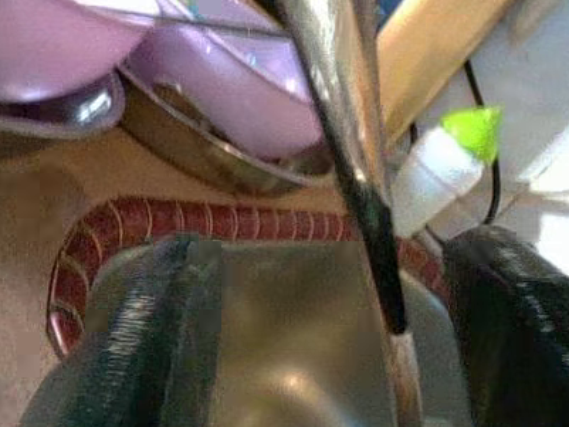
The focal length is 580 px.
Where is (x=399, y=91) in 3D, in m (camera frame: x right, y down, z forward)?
(0.083, -0.088, 0.411)

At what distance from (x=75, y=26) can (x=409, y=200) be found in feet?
0.98

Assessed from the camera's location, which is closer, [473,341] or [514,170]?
[473,341]

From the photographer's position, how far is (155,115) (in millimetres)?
253

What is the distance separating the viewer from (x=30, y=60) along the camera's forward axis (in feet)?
0.51

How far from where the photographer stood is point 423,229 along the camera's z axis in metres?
0.44

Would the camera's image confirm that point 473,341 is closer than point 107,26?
Yes

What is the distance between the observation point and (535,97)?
46.7 centimetres

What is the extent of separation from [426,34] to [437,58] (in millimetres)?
39

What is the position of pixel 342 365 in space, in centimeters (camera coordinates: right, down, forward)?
(4.3, 11.4, 42.9)

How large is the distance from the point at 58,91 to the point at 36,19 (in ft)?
0.12

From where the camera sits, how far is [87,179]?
0.22 meters

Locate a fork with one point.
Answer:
(346, 149)

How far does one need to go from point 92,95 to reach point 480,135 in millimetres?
272

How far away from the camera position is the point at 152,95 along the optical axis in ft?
0.81

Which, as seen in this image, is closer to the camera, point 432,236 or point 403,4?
point 403,4

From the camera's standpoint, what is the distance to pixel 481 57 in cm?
49.0

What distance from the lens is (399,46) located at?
37.2cm
